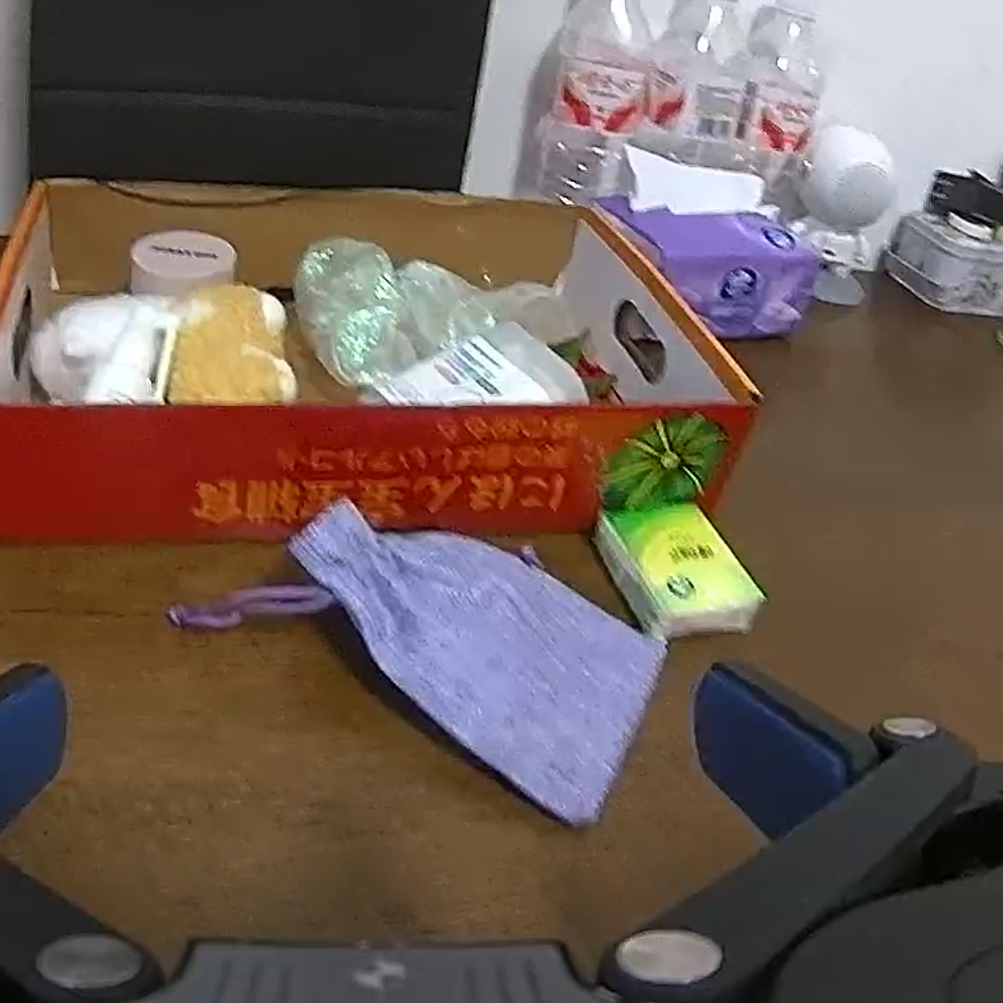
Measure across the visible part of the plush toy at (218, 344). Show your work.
True size ≈ 4.7 cm
Endpoints: (175, 344), (281, 344)
Size in the image = 281 - 175 = 106 px
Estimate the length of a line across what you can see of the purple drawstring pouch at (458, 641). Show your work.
True size ≈ 13.3 cm
Endpoints: (297, 560), (635, 731)
Size in the image = sqrt((635 - 297)^2 + (731 - 560)^2) = 379 px
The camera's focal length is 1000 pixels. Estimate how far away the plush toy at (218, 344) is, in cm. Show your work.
Depth = focal length * true size / size in the image = 1000 * 4.7 / 106 = 44.3 cm
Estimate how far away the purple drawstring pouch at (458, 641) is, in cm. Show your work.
Depth = focal length * true size / size in the image = 1000 * 13.3 / 379 = 35.1 cm
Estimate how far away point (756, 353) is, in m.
0.60
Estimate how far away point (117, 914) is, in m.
0.25
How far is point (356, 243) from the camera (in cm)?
52.9
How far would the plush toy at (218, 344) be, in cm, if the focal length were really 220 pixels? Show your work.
Depth = focal length * true size / size in the image = 220 * 4.7 / 106 = 9.8 cm
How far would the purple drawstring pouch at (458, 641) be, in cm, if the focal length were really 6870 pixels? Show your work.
Depth = focal length * true size / size in the image = 6870 * 13.3 / 379 = 241.1 cm
